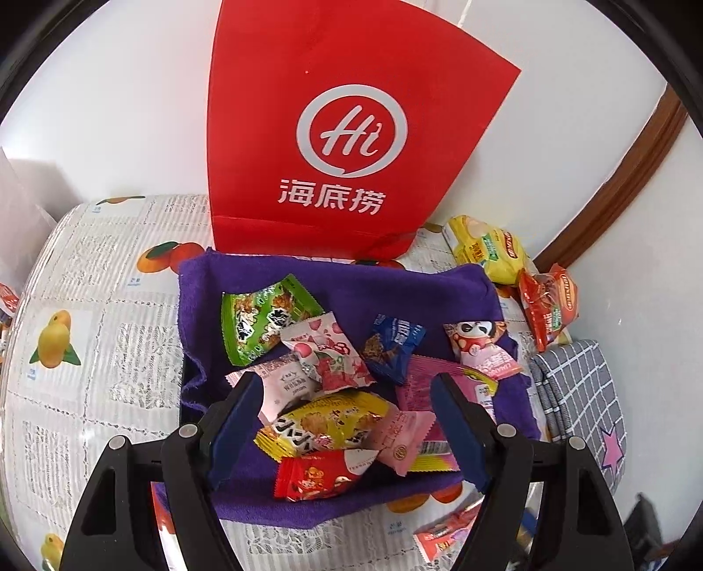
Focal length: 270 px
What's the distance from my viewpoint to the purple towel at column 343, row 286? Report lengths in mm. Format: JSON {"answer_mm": 264}
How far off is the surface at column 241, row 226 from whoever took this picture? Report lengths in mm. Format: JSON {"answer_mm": 244}
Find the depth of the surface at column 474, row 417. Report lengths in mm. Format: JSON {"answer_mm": 78}
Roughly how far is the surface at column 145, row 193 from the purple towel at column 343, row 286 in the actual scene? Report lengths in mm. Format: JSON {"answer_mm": 313}
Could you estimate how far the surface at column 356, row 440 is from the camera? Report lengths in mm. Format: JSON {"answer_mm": 162}
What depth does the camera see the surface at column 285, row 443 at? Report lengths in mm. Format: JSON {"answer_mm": 158}
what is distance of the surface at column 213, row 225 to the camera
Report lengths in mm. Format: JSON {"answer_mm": 239}
